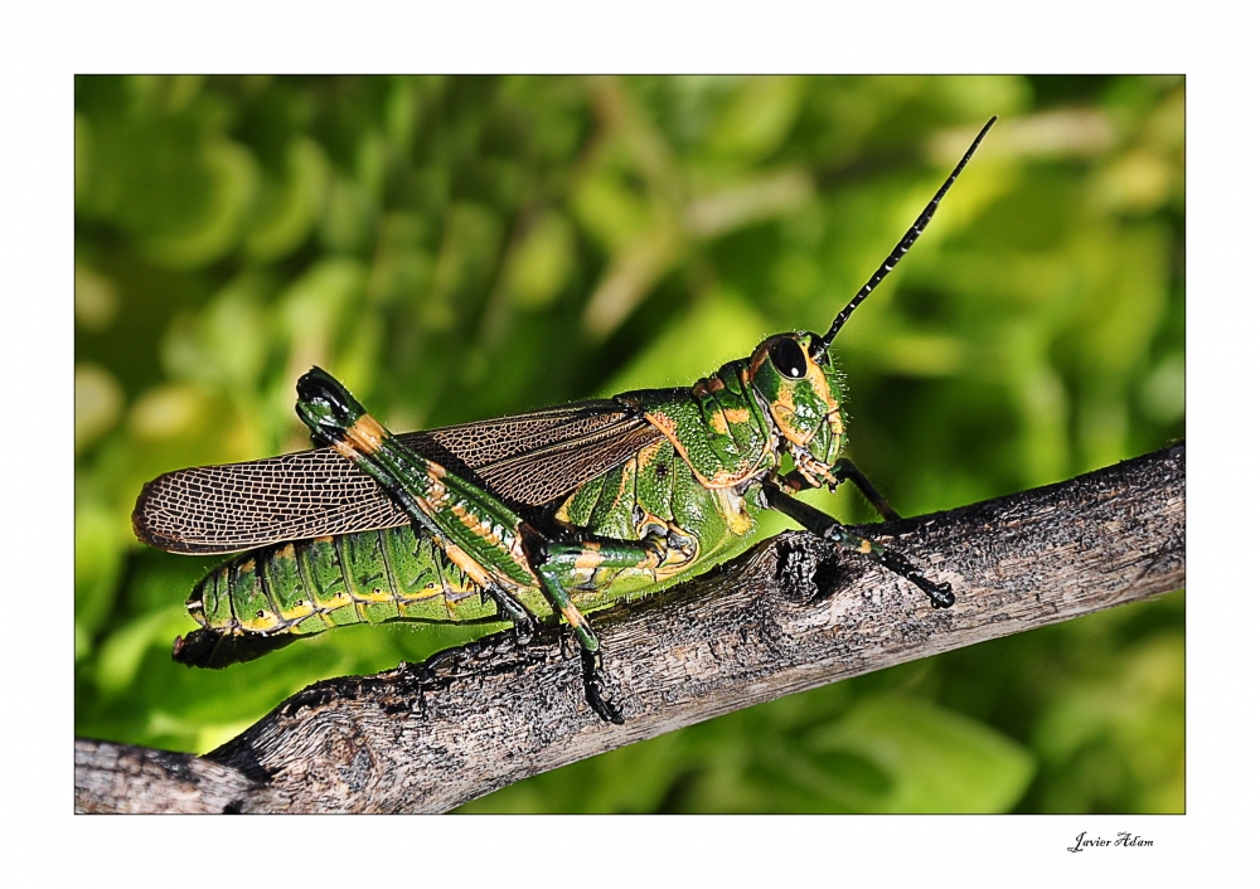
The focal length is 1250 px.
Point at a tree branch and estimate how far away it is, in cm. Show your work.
Pixel: (679, 655)
Edges: (82, 806), (1178, 519)
Size in the image = sqrt((1178 - 82)**2 + (806 - 519)**2) = 1133 px
True size ~ 6.4 cm
Distance from the camera = focal length * true size / size in the image = 1250 * 6.4 / 1133 = 7.1 cm
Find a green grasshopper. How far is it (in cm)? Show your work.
Pixel: (517, 508)
Edges: (145, 539), (844, 438)
Size in the image = sqrt((844 - 145)**2 + (539 - 438)**2) = 706 px
True size ~ 4.3 cm
Distance from the camera = focal length * true size / size in the image = 1250 * 4.3 / 706 = 7.6 cm
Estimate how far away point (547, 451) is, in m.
0.079
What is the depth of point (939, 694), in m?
0.093
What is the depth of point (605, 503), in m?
0.078
